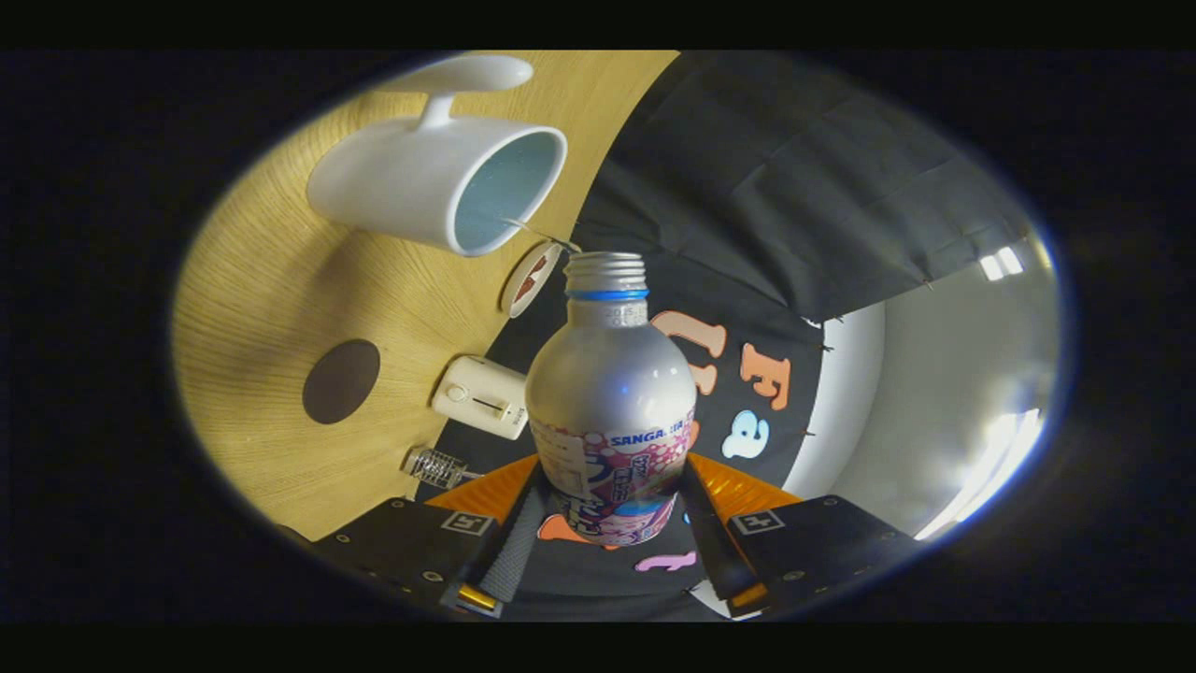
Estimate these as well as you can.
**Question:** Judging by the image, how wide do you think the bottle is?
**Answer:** Approximately 60 mm.

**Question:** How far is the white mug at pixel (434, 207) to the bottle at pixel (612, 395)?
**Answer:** Approximately 92 mm.

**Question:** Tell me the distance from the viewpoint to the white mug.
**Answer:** Approximately 78 mm.

